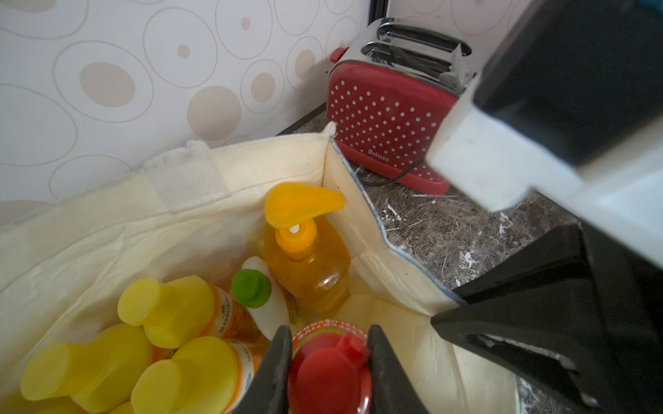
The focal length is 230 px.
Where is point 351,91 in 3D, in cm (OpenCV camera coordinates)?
(3.7, -17.5, 37.7)

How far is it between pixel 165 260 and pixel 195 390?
0.095 meters

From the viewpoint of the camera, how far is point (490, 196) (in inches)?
2.45

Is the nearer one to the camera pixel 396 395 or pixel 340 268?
pixel 396 395

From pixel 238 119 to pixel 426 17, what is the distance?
1.486 ft

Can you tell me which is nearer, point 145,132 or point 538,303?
point 538,303

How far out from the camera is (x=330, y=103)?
423 millimetres

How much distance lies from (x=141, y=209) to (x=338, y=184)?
12.4 cm

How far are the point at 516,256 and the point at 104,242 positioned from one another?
0.754 feet

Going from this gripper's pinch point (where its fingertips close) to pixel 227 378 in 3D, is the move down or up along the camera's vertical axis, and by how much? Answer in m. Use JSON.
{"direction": "down", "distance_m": 0.065}

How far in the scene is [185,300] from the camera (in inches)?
7.07

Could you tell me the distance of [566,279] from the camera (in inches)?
3.75

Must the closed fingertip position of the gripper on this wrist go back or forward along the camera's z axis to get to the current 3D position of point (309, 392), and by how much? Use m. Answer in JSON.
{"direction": "back", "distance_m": 0.024}

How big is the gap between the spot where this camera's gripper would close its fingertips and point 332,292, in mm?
140

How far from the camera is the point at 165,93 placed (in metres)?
0.374

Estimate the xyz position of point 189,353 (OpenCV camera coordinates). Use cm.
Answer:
(-10.0, 9.9, 16.7)

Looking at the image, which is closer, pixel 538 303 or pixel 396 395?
pixel 396 395

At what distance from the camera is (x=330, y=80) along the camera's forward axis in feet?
1.287

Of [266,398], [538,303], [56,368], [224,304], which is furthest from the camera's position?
[224,304]

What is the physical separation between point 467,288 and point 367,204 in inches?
2.82

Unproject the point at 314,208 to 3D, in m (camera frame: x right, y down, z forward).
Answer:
(-0.010, 0.002, 0.156)

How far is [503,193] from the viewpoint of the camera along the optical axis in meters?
0.060

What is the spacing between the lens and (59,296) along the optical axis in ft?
0.466

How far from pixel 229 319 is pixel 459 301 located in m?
0.200

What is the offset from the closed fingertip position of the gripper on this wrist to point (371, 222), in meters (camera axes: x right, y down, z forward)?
(0.028, -0.041, 0.058)

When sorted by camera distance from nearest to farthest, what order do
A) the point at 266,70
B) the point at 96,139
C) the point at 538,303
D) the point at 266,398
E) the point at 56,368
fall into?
the point at 266,398 < the point at 538,303 < the point at 56,368 < the point at 96,139 < the point at 266,70

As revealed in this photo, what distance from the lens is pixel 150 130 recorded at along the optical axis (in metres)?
0.391
